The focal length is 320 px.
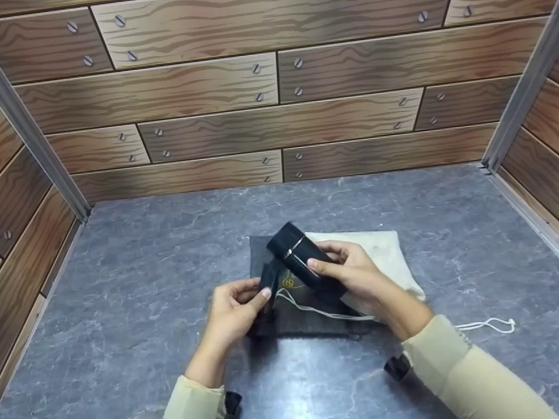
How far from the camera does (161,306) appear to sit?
65.4 centimetres

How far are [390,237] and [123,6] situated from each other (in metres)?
0.708

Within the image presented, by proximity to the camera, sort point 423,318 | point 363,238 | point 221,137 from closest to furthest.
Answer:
point 423,318, point 363,238, point 221,137

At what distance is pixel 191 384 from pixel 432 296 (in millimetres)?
482

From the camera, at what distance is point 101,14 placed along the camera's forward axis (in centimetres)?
57.9

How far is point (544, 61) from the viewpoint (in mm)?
755

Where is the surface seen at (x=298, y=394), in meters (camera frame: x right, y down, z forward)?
(0.031, 0.306, 0.535)

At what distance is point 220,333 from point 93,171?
0.637 meters

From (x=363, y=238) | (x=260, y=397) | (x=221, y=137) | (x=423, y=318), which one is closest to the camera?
(x=423, y=318)

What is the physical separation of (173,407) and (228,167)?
601mm

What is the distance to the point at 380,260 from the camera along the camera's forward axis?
2.156 ft

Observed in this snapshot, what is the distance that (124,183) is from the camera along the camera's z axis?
0.866 m

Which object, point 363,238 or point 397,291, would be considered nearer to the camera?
point 397,291

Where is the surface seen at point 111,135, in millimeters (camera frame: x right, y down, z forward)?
(-422, -187, 761)

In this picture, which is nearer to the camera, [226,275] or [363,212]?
[226,275]

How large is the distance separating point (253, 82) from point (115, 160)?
42.0 cm

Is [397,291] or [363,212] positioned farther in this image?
[363,212]

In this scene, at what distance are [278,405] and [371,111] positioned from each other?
2.217 ft

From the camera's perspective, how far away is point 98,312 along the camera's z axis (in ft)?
2.135

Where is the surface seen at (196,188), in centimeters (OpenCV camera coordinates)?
(-24.3, -6.2, 90.8)

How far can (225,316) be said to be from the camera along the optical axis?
0.473 m

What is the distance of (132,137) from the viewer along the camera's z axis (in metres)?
0.769

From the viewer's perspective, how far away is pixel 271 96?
74.6cm
